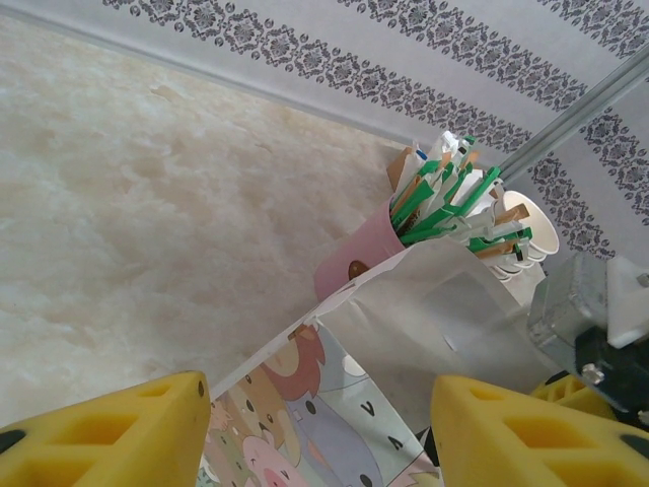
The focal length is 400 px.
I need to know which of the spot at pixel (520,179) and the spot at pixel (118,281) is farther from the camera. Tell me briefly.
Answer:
The spot at pixel (520,179) is more distant.
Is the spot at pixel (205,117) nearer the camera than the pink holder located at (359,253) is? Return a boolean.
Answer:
false
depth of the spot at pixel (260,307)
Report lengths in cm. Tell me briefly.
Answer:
Its depth is about 45.3 centimeters.
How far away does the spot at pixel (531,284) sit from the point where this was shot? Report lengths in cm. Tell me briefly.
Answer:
Roughly 75.3 centimeters from the viewpoint.
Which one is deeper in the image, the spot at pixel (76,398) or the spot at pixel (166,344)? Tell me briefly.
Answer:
the spot at pixel (166,344)
